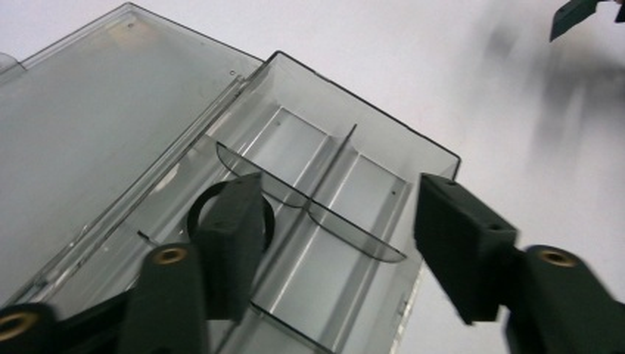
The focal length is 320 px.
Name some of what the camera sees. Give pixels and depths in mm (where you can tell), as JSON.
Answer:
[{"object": "curved divider", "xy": [317, 214], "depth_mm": 179}, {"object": "small black ring", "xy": [202, 214]}]

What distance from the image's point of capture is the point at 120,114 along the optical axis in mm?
194

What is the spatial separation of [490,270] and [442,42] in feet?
0.921

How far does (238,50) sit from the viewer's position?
0.235 m

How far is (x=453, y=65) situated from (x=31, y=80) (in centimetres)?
31.2

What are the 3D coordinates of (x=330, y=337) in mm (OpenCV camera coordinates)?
(10, 84, 167)

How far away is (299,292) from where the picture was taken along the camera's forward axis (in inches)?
6.79

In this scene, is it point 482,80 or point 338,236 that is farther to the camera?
point 482,80

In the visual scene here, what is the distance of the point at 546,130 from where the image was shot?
27.5 cm

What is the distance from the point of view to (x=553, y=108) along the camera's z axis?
0.950ft

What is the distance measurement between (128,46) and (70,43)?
35mm

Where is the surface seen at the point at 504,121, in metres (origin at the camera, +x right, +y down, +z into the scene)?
(0.162, -0.047, 0.268)

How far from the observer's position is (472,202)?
0.264 ft

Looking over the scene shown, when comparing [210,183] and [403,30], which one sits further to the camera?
[403,30]

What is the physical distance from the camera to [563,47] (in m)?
0.336

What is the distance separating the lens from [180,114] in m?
0.203

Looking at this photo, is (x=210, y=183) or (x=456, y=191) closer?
(x=456, y=191)

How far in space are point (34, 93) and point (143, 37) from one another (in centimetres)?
7.5
